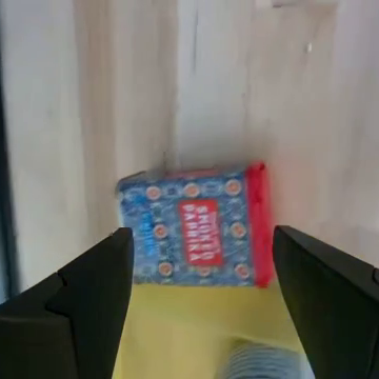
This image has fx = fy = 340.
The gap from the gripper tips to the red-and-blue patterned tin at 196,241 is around 75 millimeters.
